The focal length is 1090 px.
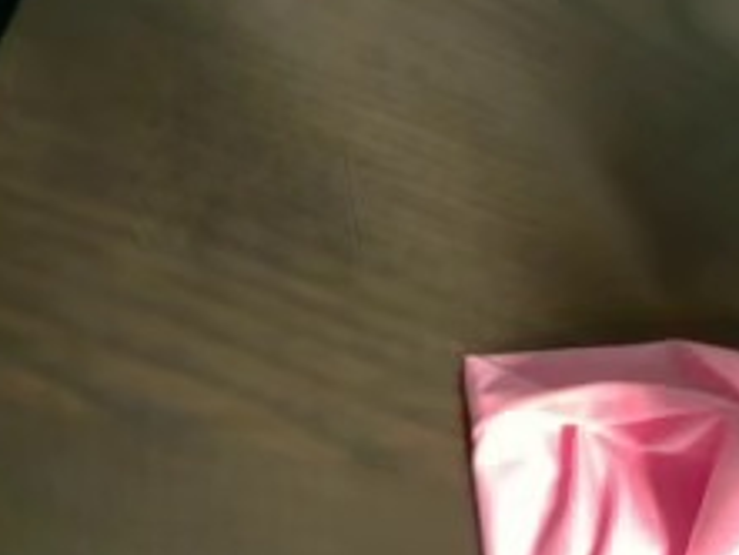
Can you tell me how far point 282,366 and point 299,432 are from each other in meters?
0.02

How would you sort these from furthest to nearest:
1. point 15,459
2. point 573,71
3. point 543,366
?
point 573,71 > point 543,366 > point 15,459

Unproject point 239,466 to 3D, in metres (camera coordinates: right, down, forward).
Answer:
(-0.043, 0.062, 0.362)

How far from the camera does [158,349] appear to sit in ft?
1.18

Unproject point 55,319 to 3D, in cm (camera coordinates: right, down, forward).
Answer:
(-10.1, 1.3, 34.9)

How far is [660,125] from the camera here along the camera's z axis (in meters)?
0.48

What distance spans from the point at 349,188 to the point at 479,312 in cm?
6.9

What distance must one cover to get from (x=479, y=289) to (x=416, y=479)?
0.257 feet

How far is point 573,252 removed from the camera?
0.44m

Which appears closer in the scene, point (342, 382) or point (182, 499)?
point (182, 499)

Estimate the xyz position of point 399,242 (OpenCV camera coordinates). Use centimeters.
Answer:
(1.1, -1.4, 41.0)

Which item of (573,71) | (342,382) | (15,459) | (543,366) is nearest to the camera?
(15,459)

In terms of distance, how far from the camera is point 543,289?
433mm

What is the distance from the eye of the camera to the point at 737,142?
0.50 meters

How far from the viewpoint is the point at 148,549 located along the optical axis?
34.3cm

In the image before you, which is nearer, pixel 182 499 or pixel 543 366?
pixel 182 499

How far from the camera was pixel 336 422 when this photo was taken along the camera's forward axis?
0.38 m

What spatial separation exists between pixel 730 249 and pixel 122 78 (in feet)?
0.90

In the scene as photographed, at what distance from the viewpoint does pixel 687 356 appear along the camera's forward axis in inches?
16.87

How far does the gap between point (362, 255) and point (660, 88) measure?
0.18 metres

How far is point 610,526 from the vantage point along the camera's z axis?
372 millimetres

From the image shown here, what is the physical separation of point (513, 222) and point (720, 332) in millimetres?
106

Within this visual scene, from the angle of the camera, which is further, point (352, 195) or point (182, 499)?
point (352, 195)
